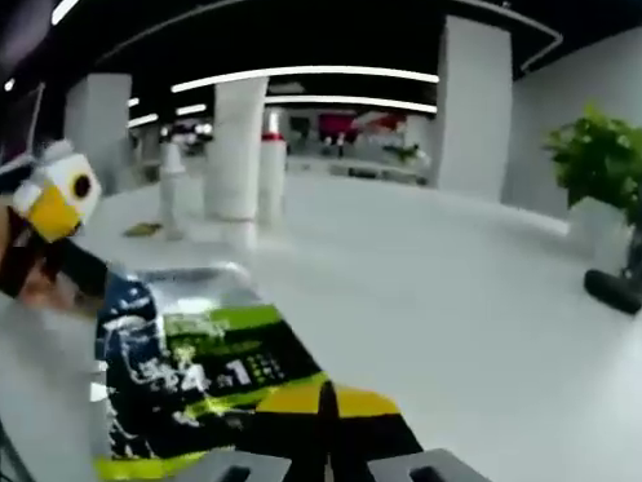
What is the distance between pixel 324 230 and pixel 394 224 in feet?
0.437

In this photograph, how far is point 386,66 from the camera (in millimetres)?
3958

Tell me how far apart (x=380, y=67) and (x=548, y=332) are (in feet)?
16.486

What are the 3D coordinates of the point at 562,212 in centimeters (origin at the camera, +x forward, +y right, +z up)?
(190.8, 235.0, 35.0)

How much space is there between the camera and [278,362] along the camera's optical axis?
12.8 centimetres

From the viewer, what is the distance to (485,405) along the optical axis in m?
0.106

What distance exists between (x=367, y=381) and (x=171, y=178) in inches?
11.94

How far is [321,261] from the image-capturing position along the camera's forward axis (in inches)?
10.93

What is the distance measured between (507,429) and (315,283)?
18.2 centimetres

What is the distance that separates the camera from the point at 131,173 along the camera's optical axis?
3.177m

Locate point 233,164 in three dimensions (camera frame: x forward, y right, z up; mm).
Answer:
(264, -90, 79)

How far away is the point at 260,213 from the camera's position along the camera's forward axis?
0.387m

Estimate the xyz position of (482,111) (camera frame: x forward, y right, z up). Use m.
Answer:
(2.115, 1.531, 1.294)

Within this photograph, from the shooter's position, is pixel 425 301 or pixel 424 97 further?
pixel 424 97

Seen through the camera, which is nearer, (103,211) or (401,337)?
(401,337)

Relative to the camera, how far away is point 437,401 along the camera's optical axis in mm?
113

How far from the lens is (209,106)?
4.511m

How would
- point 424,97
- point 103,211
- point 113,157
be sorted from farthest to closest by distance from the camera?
point 424,97 → point 113,157 → point 103,211

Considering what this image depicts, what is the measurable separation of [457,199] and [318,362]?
86.3 cm

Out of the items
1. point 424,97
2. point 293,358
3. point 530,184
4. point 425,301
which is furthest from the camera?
point 424,97

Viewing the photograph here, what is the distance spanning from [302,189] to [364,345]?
61.5 centimetres

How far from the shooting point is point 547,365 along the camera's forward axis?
0.126 meters
